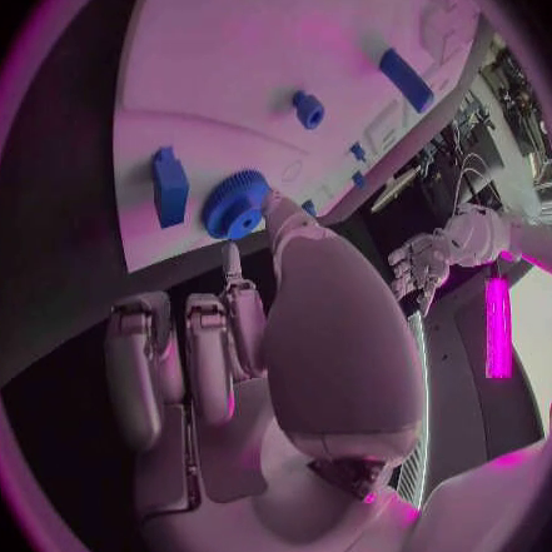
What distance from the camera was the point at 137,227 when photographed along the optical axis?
85 millimetres

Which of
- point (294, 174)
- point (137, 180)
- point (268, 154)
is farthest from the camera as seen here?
point (294, 174)

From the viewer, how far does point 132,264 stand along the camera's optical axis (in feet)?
0.348

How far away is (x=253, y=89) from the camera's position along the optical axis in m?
0.064

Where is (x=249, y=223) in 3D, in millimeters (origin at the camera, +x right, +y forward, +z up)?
(-22, 139, 36)

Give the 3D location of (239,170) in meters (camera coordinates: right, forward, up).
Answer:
(-0.026, 0.112, 0.061)

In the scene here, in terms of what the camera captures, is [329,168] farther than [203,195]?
Yes

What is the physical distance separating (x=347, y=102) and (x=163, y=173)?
14.0 centimetres

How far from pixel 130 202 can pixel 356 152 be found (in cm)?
22.8

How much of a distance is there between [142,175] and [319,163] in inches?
6.68

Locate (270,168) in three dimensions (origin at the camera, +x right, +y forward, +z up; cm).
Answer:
(-0.4, 13.2, 7.3)

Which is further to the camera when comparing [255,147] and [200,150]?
[255,147]

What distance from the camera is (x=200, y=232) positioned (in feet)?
0.466

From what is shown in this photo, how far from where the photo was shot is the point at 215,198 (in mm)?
110

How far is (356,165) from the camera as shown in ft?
0.771

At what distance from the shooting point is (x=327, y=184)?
239 millimetres

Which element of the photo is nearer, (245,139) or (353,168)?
(245,139)

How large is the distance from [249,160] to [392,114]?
0.597ft

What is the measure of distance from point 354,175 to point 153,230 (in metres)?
0.309

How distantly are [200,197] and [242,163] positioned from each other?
35 mm

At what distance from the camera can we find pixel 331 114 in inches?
4.26

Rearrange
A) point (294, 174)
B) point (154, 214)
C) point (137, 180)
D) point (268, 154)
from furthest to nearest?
point (294, 174)
point (268, 154)
point (154, 214)
point (137, 180)

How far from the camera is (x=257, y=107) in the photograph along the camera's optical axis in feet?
0.245
